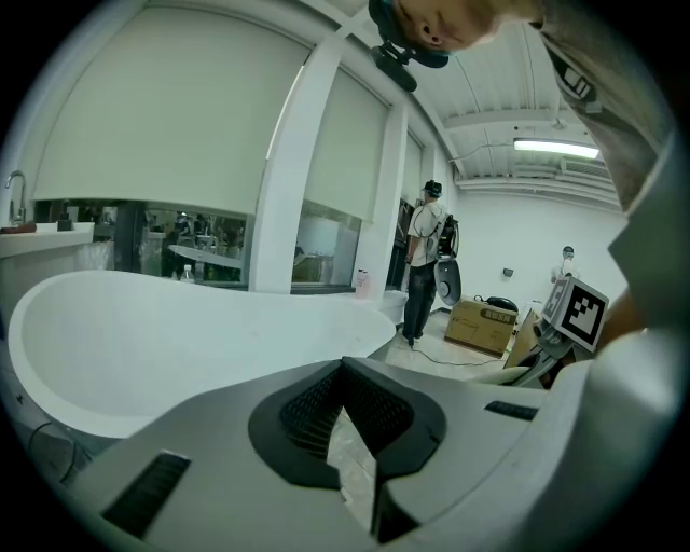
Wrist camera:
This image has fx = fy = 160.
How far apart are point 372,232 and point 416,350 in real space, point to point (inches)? 48.7 in
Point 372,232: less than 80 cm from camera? no
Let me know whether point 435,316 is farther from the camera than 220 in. no
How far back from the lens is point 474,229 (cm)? 255.8 cm
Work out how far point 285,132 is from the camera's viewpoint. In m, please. 0.681 m
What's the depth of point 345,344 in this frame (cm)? 89.5 cm
